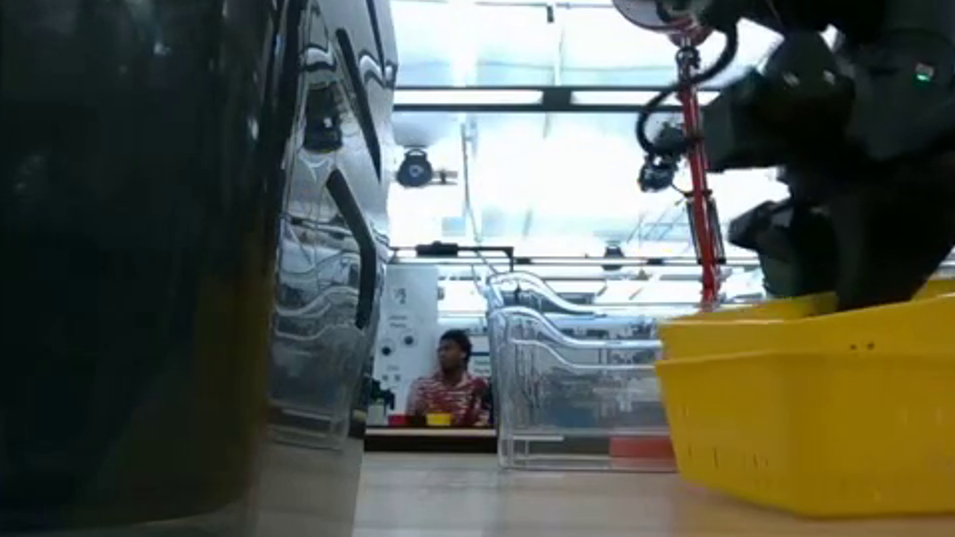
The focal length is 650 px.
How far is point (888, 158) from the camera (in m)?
0.254
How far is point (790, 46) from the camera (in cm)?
27.8
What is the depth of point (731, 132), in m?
0.301
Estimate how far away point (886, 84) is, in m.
0.299
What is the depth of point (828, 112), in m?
0.294
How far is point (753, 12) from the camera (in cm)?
31.5
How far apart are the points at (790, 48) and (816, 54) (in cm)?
1.2
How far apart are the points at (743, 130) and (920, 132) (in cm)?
7.4
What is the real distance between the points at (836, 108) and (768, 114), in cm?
3.3
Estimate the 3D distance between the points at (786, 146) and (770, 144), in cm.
1.1
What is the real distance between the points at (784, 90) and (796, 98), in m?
0.006
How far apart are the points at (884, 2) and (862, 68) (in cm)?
3.8
